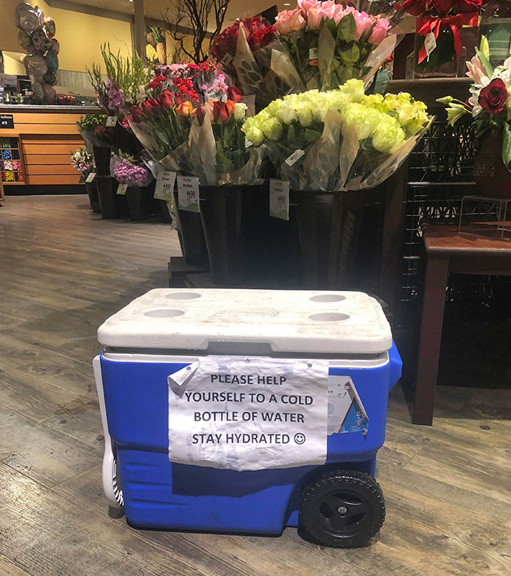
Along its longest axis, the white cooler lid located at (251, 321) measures 0.55m.
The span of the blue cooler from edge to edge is 0.56m.
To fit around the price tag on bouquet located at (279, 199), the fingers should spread 0.05m.
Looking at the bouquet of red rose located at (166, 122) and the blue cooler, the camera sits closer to the blue cooler.
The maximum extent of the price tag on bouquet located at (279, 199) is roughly 0.10m.
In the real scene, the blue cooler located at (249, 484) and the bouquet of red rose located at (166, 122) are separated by 1.10m, point to point.
